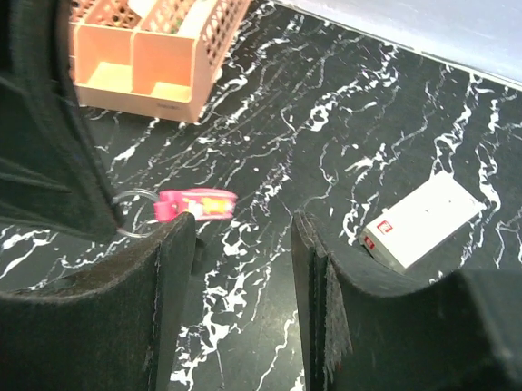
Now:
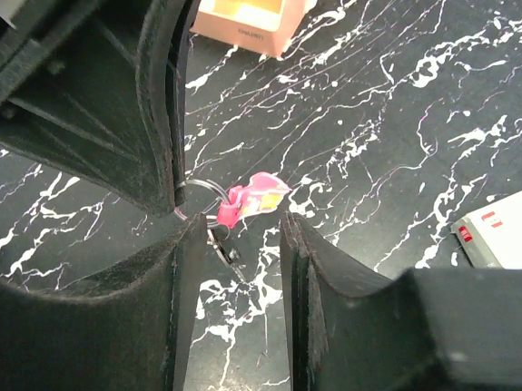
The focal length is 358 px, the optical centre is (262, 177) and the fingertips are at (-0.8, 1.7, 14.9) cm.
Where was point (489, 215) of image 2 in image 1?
[382, 223]
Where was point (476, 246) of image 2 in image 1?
[379, 251]
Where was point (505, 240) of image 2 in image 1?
[399, 241]
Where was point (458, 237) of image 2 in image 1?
[366, 247]
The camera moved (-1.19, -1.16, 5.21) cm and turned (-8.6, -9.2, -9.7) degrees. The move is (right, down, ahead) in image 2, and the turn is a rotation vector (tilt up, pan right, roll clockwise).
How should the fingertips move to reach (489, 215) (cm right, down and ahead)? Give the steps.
In image 1: (382, 223)
Lens distortion: small
Without the rotation = (382, 223) rotated by (8.6, 9.2, 9.7) degrees = (442, 196)
Parallax in x = 442 - 489 = -47 px
Pixels from centre = 442 - 262 = 180 px
Depth = (focal length × move right - pixels from centre × move ahead) / parallax = (358 × (-1.19) - 180 × 5.21) / (-47) = (-426.02 - 937.8) / (-47) = -1363.82 / (-47) = 29.0 cm
Right of the camera ≈ 18.7 cm
Down from the camera ≈ 3.1 cm
From the fingertips = (right, down, depth) - fingertips = (18.7, 3.1, 29.0) - (-0.8, 1.7, 14.9) = (19.5, 1.4, 14.1) cm
Between the fingers? no
